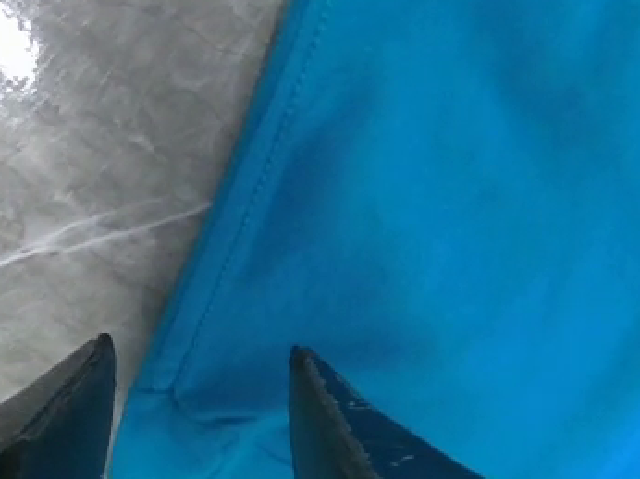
Prompt: From this vantage point, how far off is point column 357, row 63?
Response: ~0.152 m

Prompt: Which one's further back, point column 91, row 36 or point column 233, row 294?
Response: point column 233, row 294

Prompt: Which sits closer to the camera, point column 213, row 361 or point column 319, row 405, in this frame?
Response: point column 319, row 405

Prompt: In terms of distance from the camera, by what margin does point column 480, row 439 exceed point column 34, row 328?
Response: ~0.042 m

